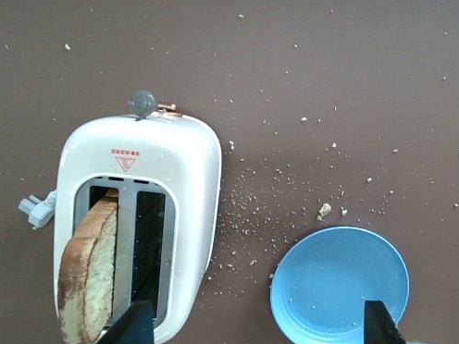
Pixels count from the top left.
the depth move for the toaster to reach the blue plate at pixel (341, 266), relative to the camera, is farther
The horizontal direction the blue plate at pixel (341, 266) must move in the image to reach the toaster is left.
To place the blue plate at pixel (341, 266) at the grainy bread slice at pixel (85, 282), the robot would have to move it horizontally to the left in the image.
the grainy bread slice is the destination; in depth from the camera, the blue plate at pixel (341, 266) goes closer
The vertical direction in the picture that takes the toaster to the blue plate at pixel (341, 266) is down.
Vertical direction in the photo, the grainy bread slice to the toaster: up.
